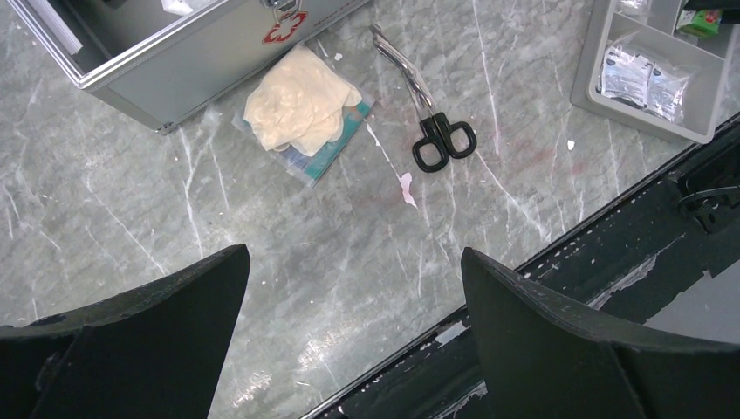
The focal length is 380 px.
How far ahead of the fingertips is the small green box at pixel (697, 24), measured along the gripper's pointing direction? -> I'd say 300 mm.
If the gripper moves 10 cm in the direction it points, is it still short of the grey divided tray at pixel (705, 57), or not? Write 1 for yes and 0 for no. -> 1
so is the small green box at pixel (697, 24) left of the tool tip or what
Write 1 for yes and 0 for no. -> 0
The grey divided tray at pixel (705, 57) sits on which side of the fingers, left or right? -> Hmm, right.
